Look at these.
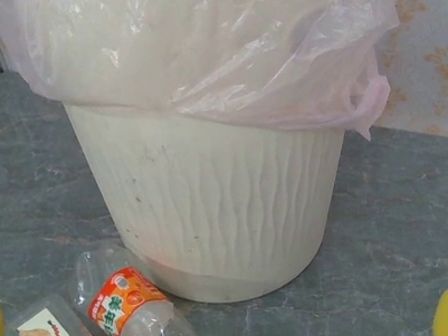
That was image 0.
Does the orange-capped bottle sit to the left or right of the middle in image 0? left
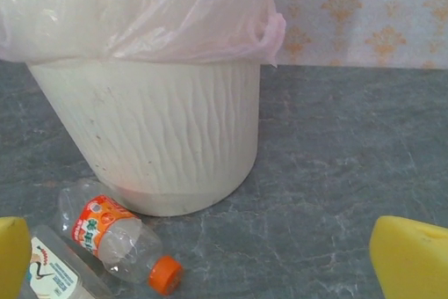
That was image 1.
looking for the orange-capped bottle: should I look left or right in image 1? left
